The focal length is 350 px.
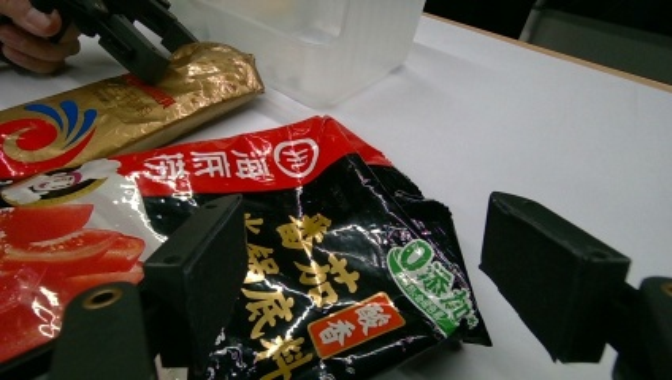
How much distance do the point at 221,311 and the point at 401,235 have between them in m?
0.09

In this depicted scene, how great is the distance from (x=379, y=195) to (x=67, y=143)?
17.3cm

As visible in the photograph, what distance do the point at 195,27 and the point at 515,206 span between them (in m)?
0.32

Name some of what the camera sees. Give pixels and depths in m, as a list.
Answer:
- red-and-black sauce packet (317,262): 0.145 m

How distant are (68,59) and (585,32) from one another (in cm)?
172.7

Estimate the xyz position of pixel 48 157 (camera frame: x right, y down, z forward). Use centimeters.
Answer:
(-15.2, -1.7, 18.1)

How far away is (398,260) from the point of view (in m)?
0.14

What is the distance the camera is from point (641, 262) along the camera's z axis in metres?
0.18

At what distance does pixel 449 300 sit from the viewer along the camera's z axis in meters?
0.12

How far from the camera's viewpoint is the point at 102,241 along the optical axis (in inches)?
4.91

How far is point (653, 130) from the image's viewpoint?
0.28 m

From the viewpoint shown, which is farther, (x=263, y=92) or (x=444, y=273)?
(x=263, y=92)

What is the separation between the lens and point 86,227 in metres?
0.13

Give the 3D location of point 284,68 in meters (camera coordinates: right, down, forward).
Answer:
(-0.038, -0.091, 0.258)

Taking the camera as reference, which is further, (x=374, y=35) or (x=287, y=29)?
(x=287, y=29)

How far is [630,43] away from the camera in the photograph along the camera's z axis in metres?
1.32

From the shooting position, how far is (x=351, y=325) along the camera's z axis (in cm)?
12.2

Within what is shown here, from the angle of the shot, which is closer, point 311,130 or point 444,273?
point 444,273
